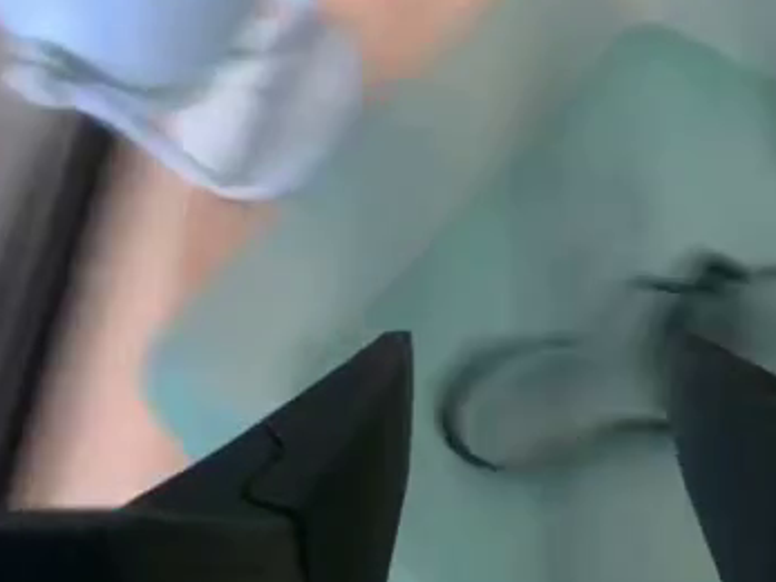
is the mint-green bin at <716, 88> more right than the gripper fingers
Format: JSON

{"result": true}

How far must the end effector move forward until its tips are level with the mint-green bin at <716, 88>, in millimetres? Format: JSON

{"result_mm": 199}

